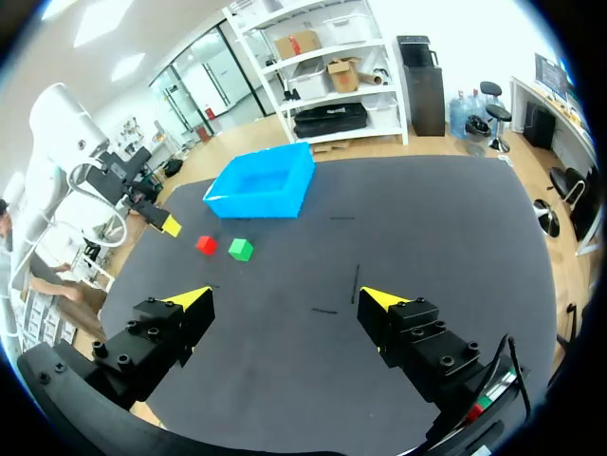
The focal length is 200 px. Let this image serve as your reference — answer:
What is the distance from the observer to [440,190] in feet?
0.97

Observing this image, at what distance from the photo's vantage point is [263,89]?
3078mm

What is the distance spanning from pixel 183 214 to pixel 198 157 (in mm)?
3185

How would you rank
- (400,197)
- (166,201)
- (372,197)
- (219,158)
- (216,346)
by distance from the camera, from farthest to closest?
(219,158) → (166,201) → (372,197) → (400,197) → (216,346)

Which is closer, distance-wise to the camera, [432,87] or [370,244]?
[370,244]

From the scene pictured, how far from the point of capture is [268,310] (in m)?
0.28

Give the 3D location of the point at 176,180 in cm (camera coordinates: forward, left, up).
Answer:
(293.6, 195.1, 70.0)

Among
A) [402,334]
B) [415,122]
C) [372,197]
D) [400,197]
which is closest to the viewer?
[402,334]

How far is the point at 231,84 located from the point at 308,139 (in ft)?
8.42

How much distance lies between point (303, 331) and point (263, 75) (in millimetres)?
1849

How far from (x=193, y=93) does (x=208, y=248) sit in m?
4.34

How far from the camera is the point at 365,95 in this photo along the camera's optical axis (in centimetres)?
154.8

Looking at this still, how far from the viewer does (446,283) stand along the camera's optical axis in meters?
0.20

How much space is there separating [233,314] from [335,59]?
1.73 metres

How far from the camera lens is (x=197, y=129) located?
11.543 ft

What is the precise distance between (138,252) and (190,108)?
13.580 ft

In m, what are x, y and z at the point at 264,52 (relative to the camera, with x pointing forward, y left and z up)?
(2.380, 0.464, 2.741)

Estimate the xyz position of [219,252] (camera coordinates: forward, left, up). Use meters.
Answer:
(0.410, 0.158, -0.066)

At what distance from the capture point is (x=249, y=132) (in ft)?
9.88

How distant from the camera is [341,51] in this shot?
51.18 inches

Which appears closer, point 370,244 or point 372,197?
point 370,244

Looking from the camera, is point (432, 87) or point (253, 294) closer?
point (253, 294)

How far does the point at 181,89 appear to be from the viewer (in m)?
3.08
